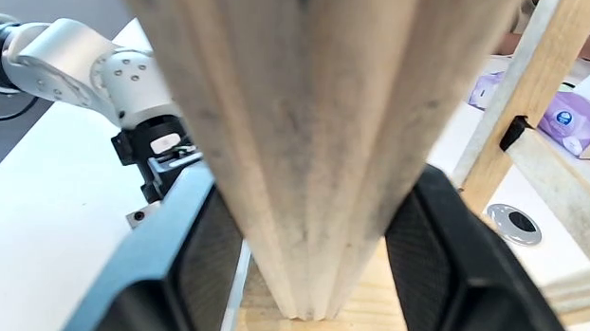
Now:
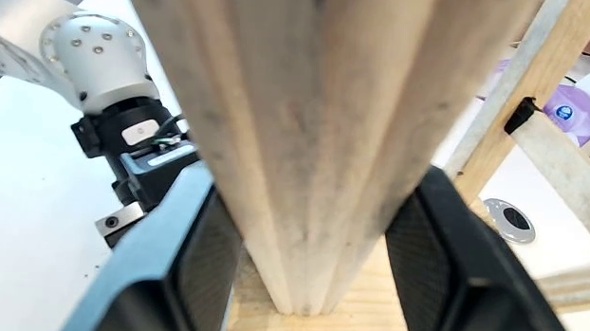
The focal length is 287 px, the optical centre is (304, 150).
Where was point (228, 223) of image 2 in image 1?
on the gripper
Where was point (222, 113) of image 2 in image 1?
moved
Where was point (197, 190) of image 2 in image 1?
on the gripper
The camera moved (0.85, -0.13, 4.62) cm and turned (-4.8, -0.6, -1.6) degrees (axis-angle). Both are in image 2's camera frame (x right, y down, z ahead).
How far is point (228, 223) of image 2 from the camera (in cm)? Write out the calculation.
Same point in image 1: it moves with the camera, so can't triangulate
Depth ≈ 7.1 cm
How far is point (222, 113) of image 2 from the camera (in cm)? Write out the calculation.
Same point in image 1: it moved, so can't triangulate
Depth ≈ 5.5 cm
